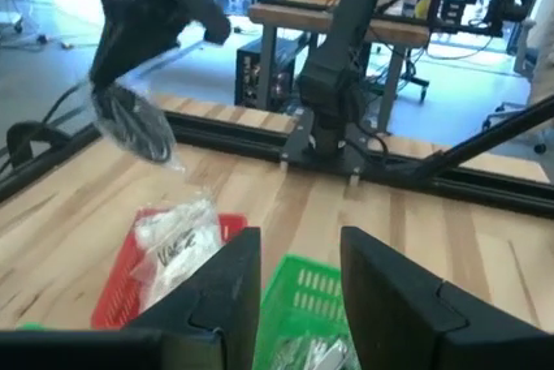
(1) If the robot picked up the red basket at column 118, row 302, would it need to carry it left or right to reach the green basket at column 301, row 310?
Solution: right
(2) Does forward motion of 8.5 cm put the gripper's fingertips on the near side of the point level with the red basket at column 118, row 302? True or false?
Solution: true
